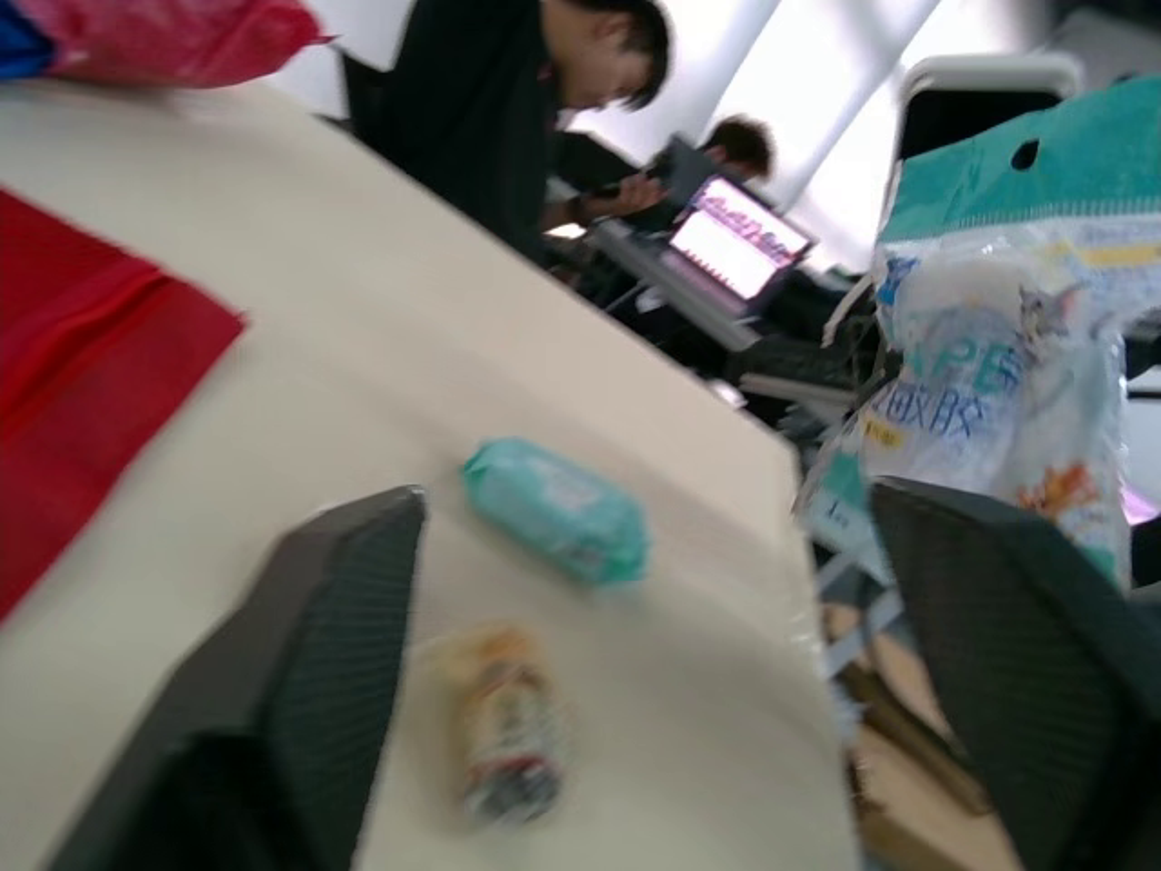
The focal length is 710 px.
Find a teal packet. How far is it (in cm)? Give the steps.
Position in the image: (557, 507)
Edges: (477, 452), (645, 564)
Size in the image = √((645 - 477)² + (564 - 452)²) = 202 px
True size ≈ 8.8 cm
Distance from the camera = focal length · true size / size in the image = 710 · 8.8 / 202 = 30.9 cm
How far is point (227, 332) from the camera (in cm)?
27.5
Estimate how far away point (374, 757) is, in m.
0.08
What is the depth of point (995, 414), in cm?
15.3
